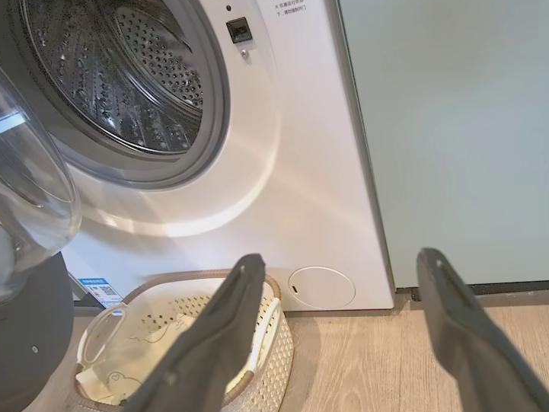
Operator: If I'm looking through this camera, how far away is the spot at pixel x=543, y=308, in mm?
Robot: 530
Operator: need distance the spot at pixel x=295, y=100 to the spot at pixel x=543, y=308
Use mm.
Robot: 507
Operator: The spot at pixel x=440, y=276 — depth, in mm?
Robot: 82
